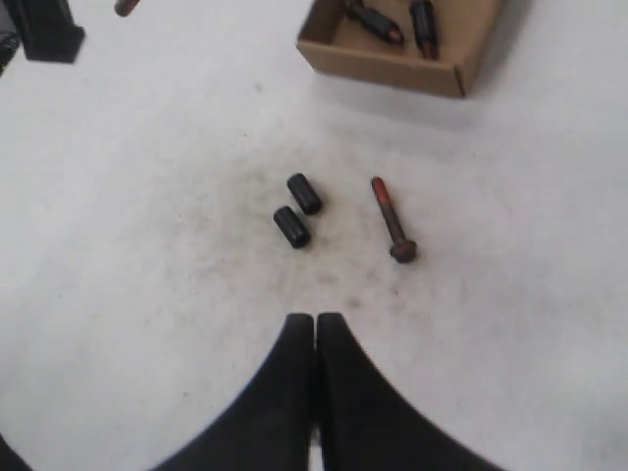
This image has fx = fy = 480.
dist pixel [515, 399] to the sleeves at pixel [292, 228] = 197 millimeters
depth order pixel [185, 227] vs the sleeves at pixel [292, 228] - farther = pixel [185, 227]
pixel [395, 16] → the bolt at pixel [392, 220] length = 208 millimeters
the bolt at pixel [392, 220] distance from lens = 362 millimeters
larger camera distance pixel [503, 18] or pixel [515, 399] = pixel [503, 18]
